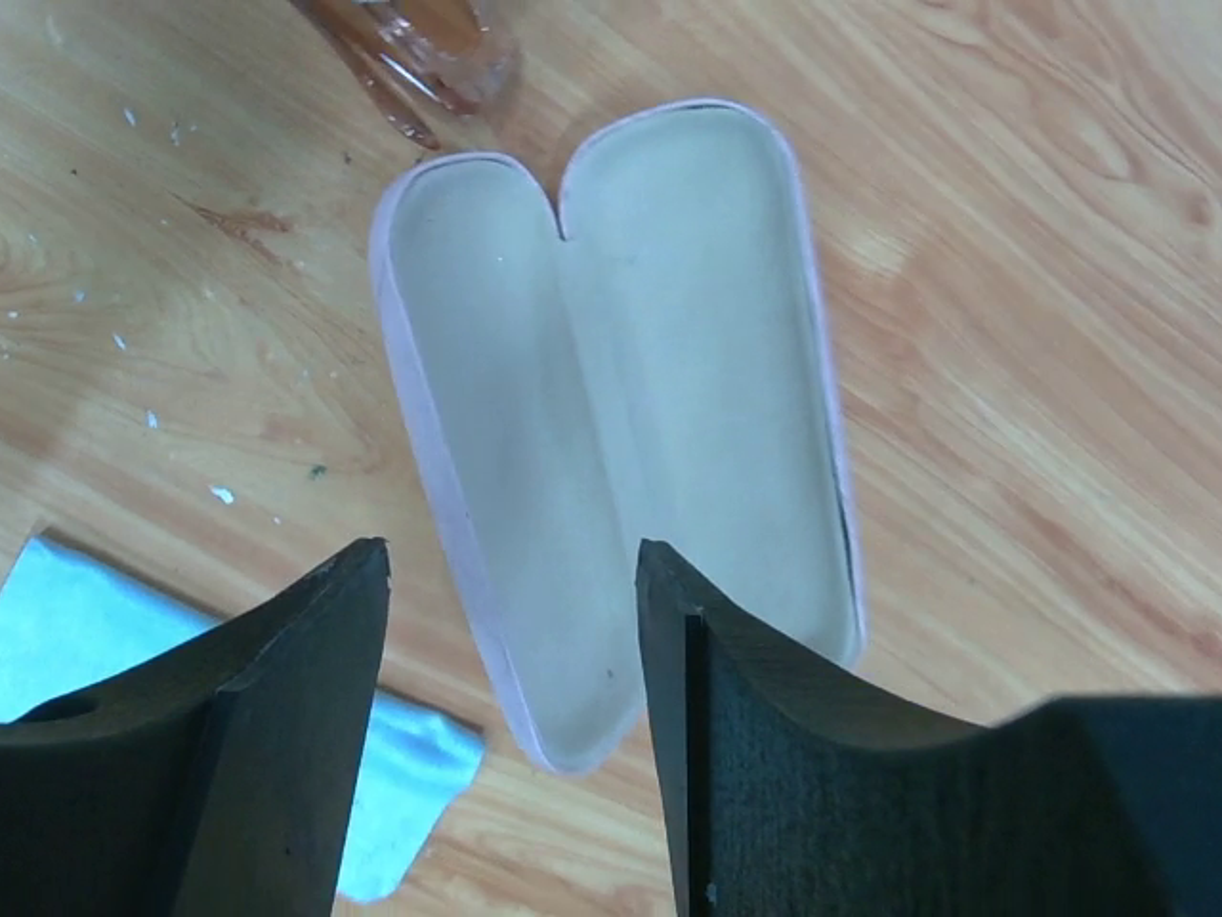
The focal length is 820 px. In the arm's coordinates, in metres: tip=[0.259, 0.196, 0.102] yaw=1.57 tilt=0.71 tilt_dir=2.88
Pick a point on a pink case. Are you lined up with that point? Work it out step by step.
Pink case: pixel (621, 402)
Where the gripper would land if lowered vertically: (456, 468)
Gap right in the picture ≈ 0.048 m
Gap up in the picture ≈ 0.018 m
Picture right, in the arm's axes = (cos(yaw), sin(yaw)) = (cos(1.57), sin(1.57)) = (0.001, 1.000)
Picture up, in the arm's axes = (-sin(yaw), cos(yaw)) = (-1.000, 0.001)
Move = gap right · picture right + gap up · picture up = 0.048 · (0.001, 1.000) + 0.018 · (-1.000, 0.001) = (-0.018, 0.048) m
Goal = tip + move = (0.259, 0.196) + (-0.018, 0.048) = (0.241, 0.244) m
Distance to move = √((-0.018)² + 0.048²) = 0.051 m
Lined up (within 0.02 m)? 0.051 ≥ 0.02, so no
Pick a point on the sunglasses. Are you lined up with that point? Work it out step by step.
Sunglasses: pixel (438, 46)
Where the gripper would land if lowered vertically: (456, 468)
Gap right in the picture ≈ -0.003 m
Gap up in the picture ≈ 0.111 m
Picture right, in the arm's axes = (cos(yaw), sin(yaw)) = (cos(1.57), sin(1.57)) = (0.001, 1.000)
Picture up, in the arm's axes = (-sin(yaw), cos(yaw)) = (-1.000, 0.001)
Move = gap right · picture right + gap up · picture up = -0.003 · (0.001, 1.000) + 0.111 · (-1.000, 0.001) = (-0.111, -0.003) m
Goal = tip + move = (0.259, 0.196) + (-0.111, -0.003) = (0.148, 0.193) m
Distance to move = √((-0.111)² + (-0.003)²) = 0.111 m
Lined up (within 0.02 m)? 0.111 ≥ 0.02, so no
